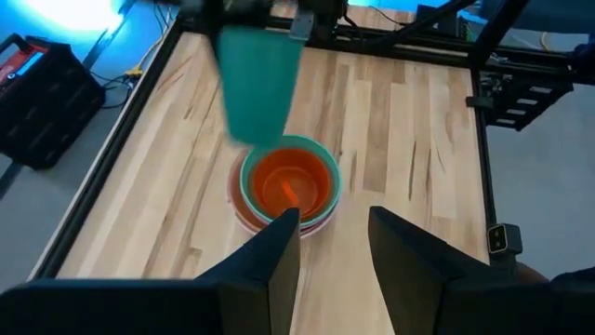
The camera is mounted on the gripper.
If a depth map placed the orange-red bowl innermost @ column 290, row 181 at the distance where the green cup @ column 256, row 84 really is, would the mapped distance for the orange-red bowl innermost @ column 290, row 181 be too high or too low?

too low

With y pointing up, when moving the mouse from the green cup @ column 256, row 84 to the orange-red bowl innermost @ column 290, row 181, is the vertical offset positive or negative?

negative

